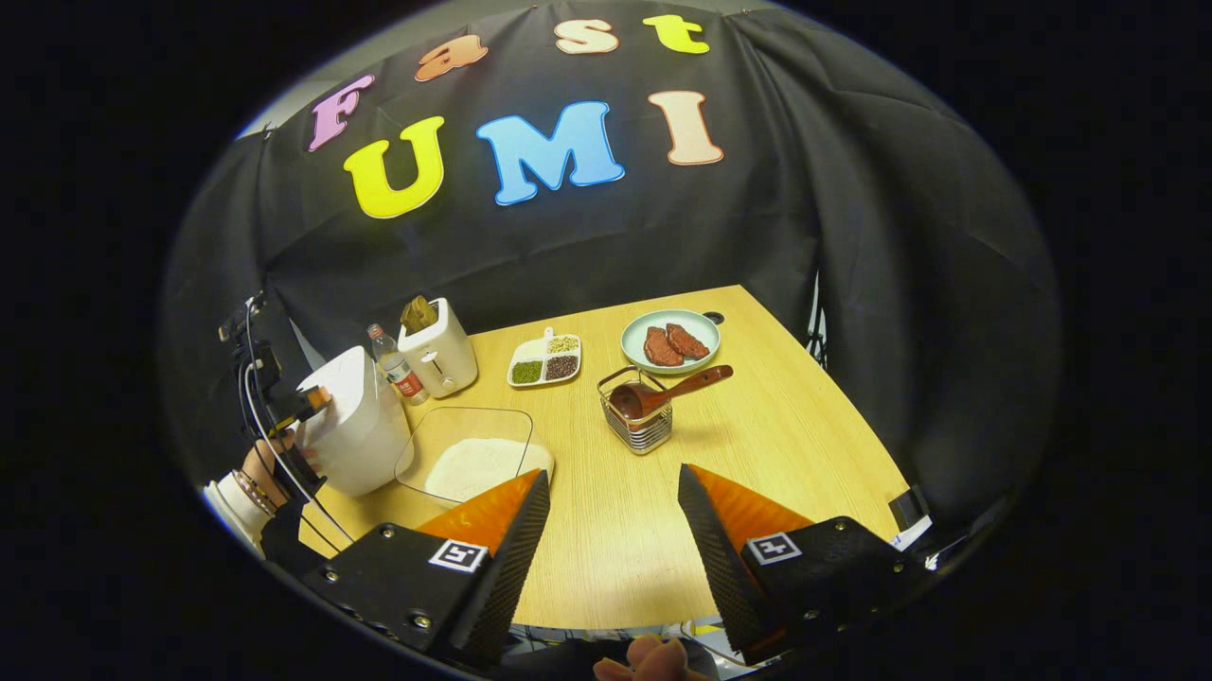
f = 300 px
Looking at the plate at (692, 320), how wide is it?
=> 20.4 centimetres.
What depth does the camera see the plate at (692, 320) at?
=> 64.3 centimetres.
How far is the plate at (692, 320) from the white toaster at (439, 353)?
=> 53.7 centimetres.
